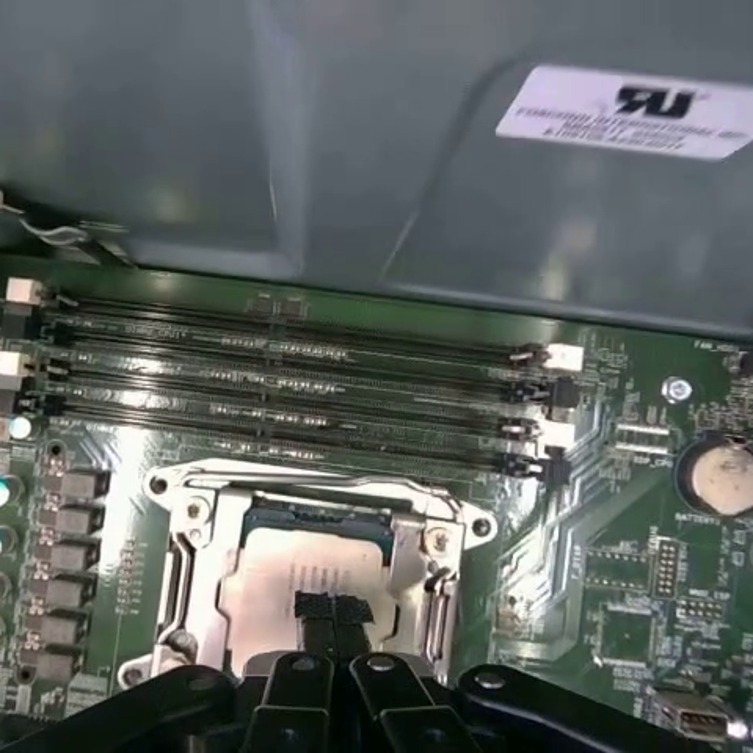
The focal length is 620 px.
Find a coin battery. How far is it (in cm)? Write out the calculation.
Location: (719, 472)
Endpoints: (708, 512), (733, 436)
Size in pixels = √((733 − 708)² + (512 − 436)²) = 80 px
Actual size ≈ 2.3 cm
Depth = focal length × actual size / size in pixels = 620 × 2.3 / 80 = 17.8 cm
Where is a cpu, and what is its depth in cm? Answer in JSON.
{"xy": [292, 570], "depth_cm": 17.4}
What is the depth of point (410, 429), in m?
0.182
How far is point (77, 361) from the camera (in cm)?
18.3
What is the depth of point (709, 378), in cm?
18.2
